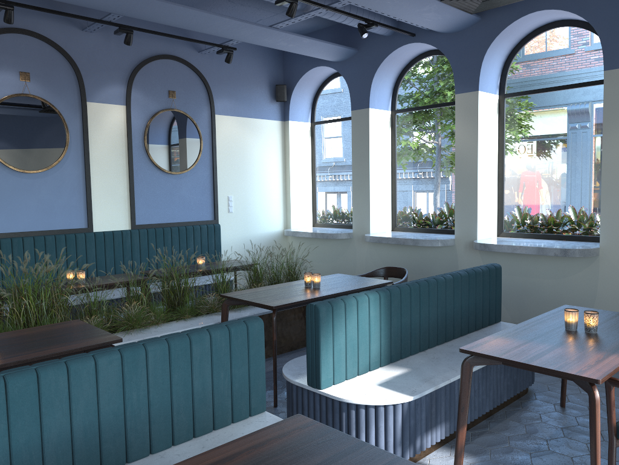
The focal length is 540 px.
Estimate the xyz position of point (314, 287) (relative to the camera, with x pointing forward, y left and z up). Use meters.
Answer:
(4.68, -0.04, -0.48)

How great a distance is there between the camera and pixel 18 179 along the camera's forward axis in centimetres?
582

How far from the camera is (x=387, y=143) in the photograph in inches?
294

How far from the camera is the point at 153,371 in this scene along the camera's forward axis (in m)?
2.36

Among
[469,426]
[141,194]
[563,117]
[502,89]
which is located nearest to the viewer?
[469,426]

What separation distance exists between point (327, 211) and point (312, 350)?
18.1 feet

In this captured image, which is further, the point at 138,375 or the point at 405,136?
the point at 405,136

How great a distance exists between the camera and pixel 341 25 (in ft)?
24.3

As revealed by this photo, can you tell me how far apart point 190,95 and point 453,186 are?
3.69m

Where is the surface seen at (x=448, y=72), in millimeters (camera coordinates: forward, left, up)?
(6831, -1768, 2037)

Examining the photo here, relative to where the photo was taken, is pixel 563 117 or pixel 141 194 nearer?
pixel 563 117

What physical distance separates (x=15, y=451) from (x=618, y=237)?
16.9ft

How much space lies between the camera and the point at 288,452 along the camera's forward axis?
5.75ft

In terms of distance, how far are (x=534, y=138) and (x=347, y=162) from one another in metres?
2.87

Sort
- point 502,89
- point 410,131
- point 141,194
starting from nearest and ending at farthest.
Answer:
point 502,89, point 141,194, point 410,131

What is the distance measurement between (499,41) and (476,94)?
60 cm

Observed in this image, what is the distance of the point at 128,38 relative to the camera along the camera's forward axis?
5997 millimetres

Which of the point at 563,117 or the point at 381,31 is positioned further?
the point at 381,31

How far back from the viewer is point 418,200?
23.9 feet

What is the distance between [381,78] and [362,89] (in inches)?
11.0

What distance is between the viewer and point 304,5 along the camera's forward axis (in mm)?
5710

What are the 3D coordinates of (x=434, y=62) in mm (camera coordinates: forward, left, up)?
(6964, -1622, 2211)

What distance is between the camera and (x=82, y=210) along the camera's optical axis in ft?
20.7
